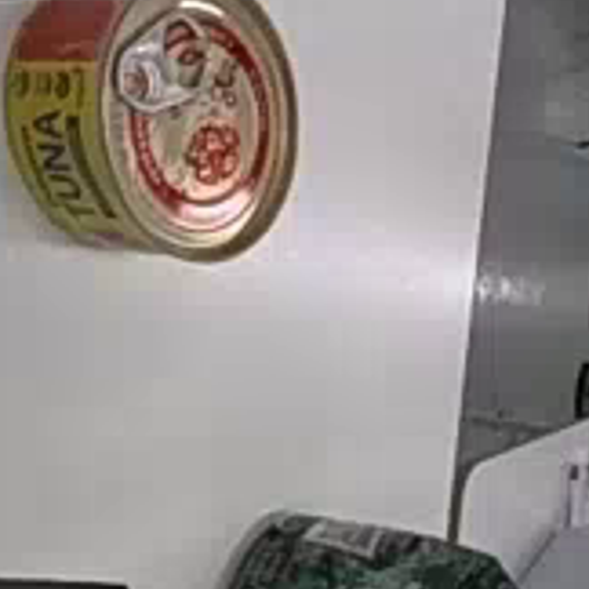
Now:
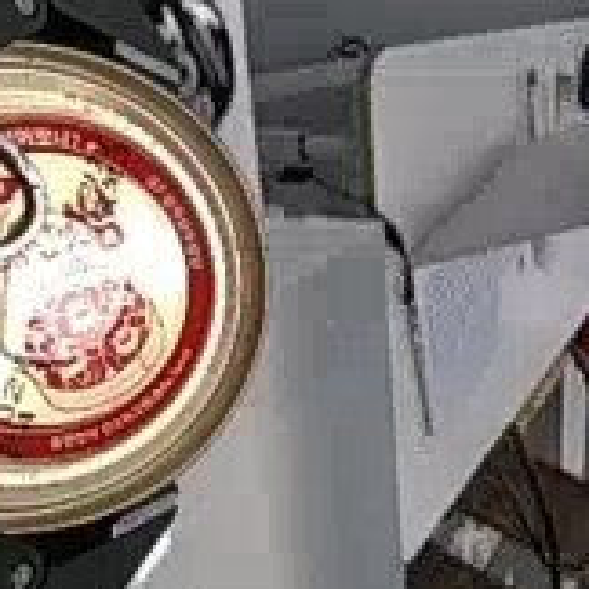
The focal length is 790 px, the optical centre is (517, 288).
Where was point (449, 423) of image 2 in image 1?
out of view
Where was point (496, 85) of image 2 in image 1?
[546, 480]
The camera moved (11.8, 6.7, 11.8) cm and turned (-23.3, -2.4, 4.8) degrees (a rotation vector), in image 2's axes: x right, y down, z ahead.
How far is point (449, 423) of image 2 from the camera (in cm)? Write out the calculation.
Same point in image 1: out of view, so can't triangulate
Estimated depth ≈ 101.2 cm
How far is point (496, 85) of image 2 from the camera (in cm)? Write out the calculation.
Same point in image 1: (546, 480)
Lens distortion: small
Corrected for the turn = (546, 480) rotated by (23.3, 2.4, -4.8) degrees = (581, 150)
Parallax in x = 581 − 496 = 85 px
Pixels from centre = 581 − 517 = 64 px
Depth = (focal length × move right − pixels from centre × move ahead) ÷ parallax = (790 × 11.8 − 64 × 11.8) ÷ 85 = (9322 − 755.2) ÷ 85 = 8566.8 ÷ 85 = 100.8 cm
